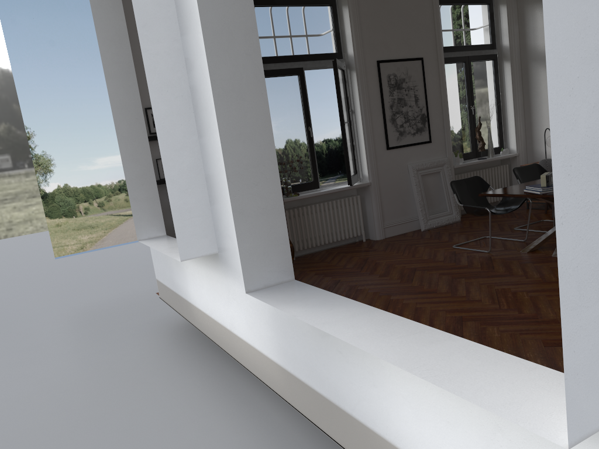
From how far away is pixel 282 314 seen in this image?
3.14 m

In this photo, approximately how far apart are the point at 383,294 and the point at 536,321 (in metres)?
1.57

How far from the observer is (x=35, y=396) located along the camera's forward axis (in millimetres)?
5009

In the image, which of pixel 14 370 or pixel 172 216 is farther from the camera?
pixel 14 370

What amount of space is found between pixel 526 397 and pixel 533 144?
29.2 feet

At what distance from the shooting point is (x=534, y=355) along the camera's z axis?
349 cm

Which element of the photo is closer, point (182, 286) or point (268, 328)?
point (268, 328)

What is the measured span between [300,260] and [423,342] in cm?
559

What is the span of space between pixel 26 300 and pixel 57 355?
373 cm

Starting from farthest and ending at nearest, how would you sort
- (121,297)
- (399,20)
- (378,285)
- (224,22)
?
(121,297) → (399,20) → (378,285) → (224,22)

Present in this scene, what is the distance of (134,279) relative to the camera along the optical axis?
960 cm

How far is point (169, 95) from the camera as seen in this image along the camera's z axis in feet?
12.2

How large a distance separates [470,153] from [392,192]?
6.62 feet

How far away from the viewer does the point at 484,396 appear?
1.39 meters

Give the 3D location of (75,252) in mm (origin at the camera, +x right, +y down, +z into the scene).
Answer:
(-3925, 288, 9074)

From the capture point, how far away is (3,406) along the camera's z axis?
4889 mm

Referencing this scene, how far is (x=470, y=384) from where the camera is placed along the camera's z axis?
57.7 inches

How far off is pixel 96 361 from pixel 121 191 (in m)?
4.36

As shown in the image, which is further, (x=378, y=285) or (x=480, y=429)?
(x=378, y=285)

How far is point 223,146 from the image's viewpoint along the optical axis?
8.60ft

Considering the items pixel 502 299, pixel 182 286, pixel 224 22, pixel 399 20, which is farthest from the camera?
pixel 399 20

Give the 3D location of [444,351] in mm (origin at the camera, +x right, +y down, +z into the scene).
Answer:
(477, 379, 1702)

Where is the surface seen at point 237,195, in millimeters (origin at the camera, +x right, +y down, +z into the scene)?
(-319, -208, 2678)
